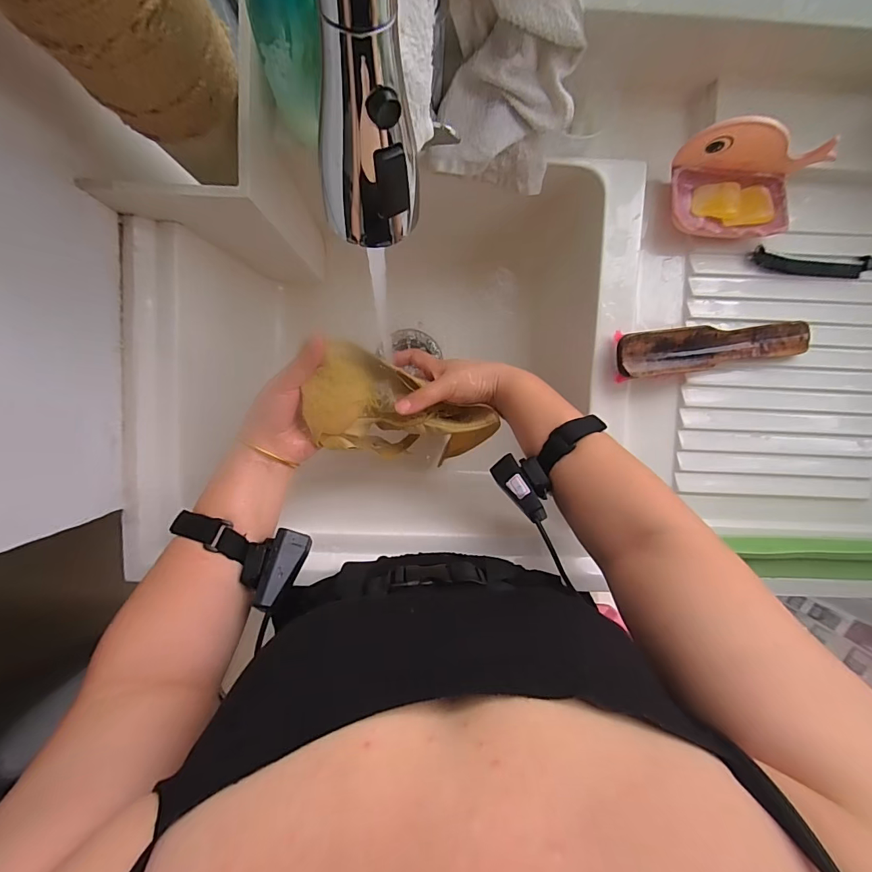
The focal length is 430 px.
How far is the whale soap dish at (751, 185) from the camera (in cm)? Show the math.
Edge pixels: (673, 158), (835, 158)
True span parallel to the image plane: about 17.1 cm
Span in the image = 835 - 673 = 162 px
Distance = focal length * true span / span in the image = 430 * 17.1 / 162 = 45.4 cm
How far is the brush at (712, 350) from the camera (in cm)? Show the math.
Edge pixels: (615, 358), (809, 336)
True span parallel to the image plane: about 21.5 cm
Span in the image = sqrt((809 - 615)^2 + (358 - 336)^2) = 195 px
Distance = focal length * true span / span in the image = 430 * 21.5 / 195 = 47.4 cm
